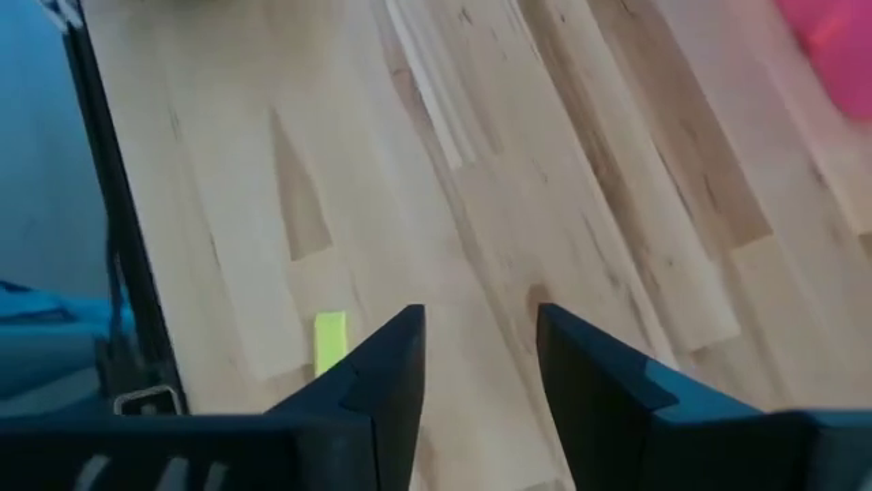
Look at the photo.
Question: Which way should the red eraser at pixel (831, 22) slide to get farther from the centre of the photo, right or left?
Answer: Right

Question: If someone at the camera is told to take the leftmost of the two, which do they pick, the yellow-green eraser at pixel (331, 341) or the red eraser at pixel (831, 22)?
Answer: The yellow-green eraser

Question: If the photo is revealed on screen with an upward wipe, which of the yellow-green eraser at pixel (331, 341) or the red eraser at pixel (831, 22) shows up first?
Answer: The yellow-green eraser

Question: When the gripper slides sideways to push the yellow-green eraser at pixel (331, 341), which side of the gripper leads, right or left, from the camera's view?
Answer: Left

